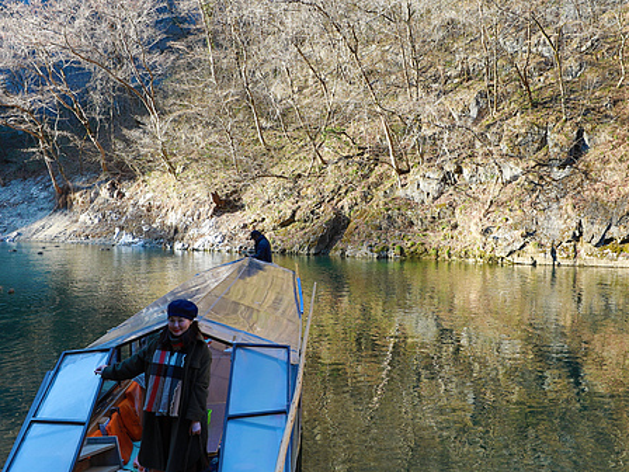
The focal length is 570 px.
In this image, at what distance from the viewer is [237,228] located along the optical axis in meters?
33.4

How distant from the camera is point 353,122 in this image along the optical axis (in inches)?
1379

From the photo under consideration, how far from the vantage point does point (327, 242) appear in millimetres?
31154

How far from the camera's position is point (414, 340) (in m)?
13.3

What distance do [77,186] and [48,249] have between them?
1013 centimetres

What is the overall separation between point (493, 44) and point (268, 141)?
15.4m

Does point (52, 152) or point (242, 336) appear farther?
point (52, 152)

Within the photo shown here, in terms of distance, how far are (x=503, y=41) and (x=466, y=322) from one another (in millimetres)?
22553

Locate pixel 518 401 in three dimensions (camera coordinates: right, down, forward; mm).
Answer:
(3353, 2686, 9321)

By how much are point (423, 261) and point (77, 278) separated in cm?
1531

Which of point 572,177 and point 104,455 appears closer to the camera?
point 104,455

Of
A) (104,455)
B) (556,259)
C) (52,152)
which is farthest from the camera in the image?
(52,152)

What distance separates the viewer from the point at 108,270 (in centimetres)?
2477

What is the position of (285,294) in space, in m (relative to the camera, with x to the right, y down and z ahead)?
(-0.49, 1.04, 10.49)

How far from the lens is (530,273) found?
23.3 metres

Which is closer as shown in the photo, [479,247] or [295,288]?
[295,288]

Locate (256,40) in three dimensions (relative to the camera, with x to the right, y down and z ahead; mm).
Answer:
(-3735, -12794, 37118)

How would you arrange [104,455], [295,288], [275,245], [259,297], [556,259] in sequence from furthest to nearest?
[275,245]
[556,259]
[295,288]
[259,297]
[104,455]

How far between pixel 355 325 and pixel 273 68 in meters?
28.0

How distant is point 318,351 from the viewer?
490 inches

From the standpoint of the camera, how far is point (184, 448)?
5507 millimetres

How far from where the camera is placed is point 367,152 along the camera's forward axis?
33.5 meters

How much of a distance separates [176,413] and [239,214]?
95.8ft
